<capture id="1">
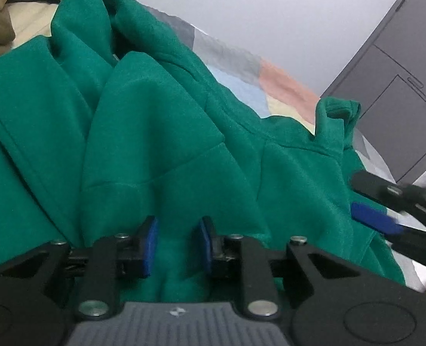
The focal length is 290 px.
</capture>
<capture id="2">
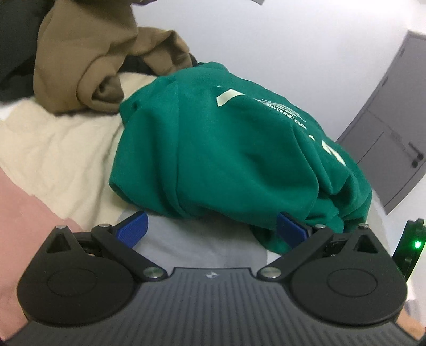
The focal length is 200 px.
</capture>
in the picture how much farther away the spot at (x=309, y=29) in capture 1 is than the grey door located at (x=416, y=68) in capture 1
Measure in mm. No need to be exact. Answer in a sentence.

How much farther the spot at (x=309, y=29) in capture 1 is than the grey door located at (x=416, y=68) in capture 1 from the camera: 246 millimeters.

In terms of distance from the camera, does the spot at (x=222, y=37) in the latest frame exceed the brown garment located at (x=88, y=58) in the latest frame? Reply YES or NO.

YES

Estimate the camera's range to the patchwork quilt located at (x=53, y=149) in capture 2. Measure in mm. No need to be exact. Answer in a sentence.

The depth of the patchwork quilt located at (x=53, y=149) in capture 2 is 158 millimeters.

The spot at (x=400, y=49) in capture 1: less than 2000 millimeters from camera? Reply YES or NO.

YES

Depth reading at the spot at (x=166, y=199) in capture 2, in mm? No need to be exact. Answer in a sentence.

The depth at the spot at (x=166, y=199) in capture 2 is 168 millimeters.

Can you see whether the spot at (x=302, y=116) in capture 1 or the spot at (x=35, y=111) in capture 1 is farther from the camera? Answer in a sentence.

Between the spot at (x=302, y=116) in capture 1 and the spot at (x=35, y=111) in capture 1, the object deeper in the scene is the spot at (x=302, y=116) in capture 1.

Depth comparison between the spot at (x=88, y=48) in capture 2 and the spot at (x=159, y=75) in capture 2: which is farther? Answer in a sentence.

Out of the spot at (x=88, y=48) in capture 2 and the spot at (x=159, y=75) in capture 2, the one further from the camera is the spot at (x=159, y=75) in capture 2.

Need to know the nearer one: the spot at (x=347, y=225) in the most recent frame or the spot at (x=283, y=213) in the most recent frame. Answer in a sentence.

Of the spot at (x=347, y=225) in the most recent frame and the spot at (x=283, y=213) in the most recent frame, the lower depth value goes to the spot at (x=283, y=213) in the most recent frame.

